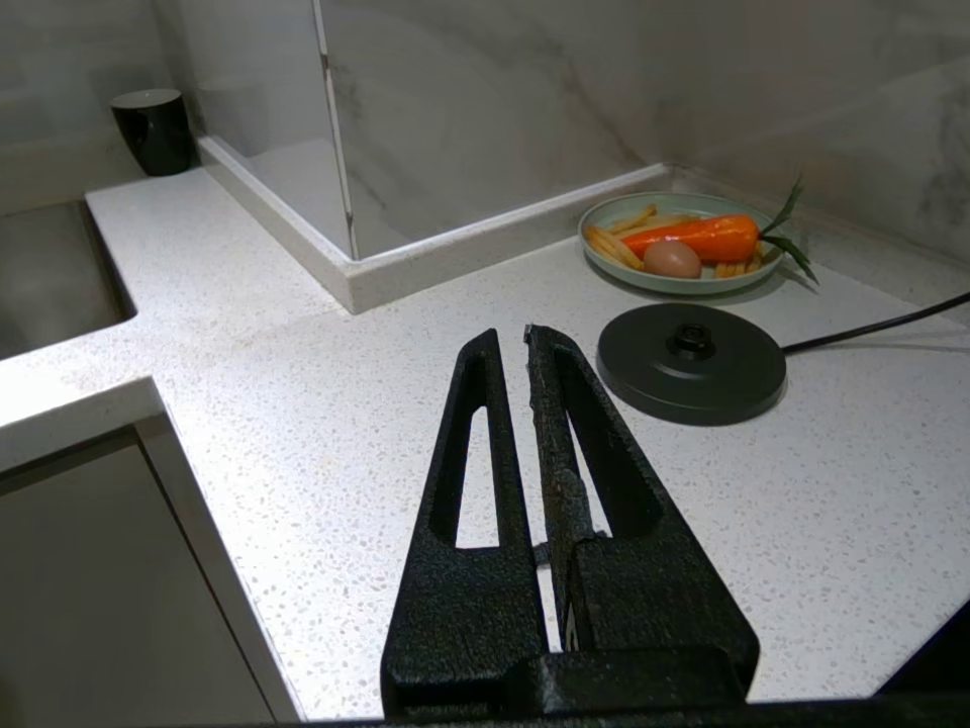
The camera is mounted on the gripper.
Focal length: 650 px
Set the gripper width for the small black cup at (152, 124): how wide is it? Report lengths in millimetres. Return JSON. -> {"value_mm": 83}
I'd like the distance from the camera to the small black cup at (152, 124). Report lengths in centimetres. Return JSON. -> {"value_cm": 86.0}
